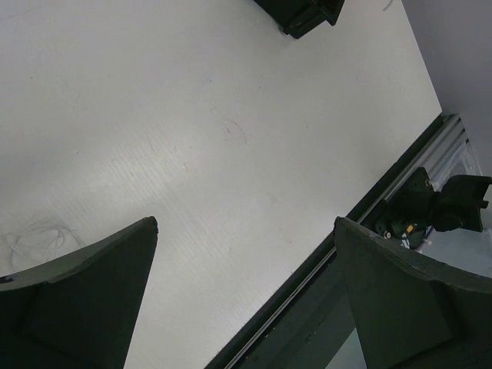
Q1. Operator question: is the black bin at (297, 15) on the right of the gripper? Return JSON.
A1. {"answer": true}

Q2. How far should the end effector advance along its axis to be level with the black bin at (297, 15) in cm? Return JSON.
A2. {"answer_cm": 37.3}

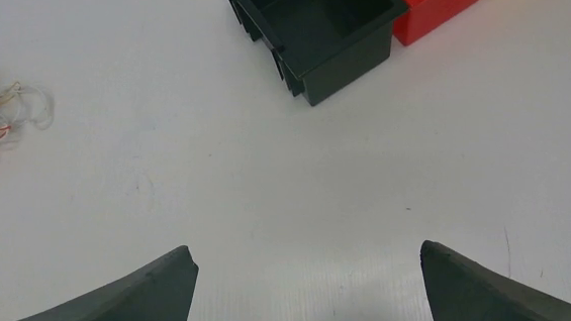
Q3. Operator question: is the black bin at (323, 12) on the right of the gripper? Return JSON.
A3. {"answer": true}

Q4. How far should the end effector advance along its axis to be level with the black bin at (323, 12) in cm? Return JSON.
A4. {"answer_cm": 36.3}

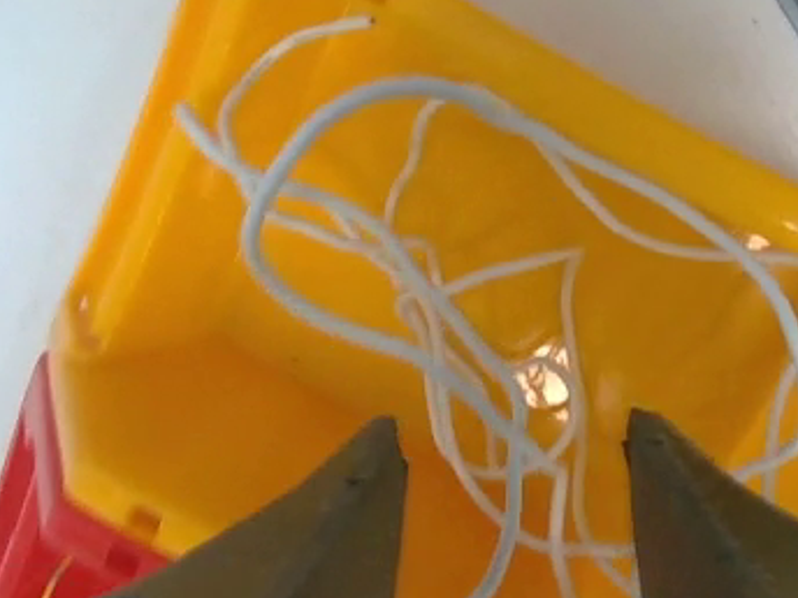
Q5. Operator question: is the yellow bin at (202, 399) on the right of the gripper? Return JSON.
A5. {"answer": false}

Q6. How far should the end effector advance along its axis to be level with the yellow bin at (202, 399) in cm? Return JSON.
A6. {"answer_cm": 4.2}

